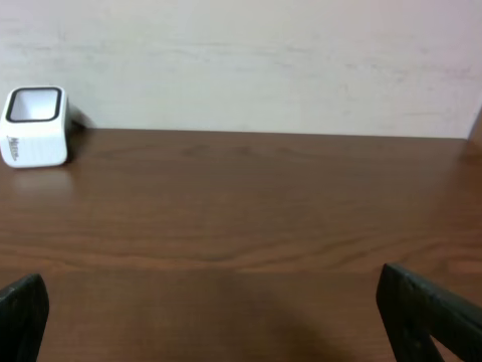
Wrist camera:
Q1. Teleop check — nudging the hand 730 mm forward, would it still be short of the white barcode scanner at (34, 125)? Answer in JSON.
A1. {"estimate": false}

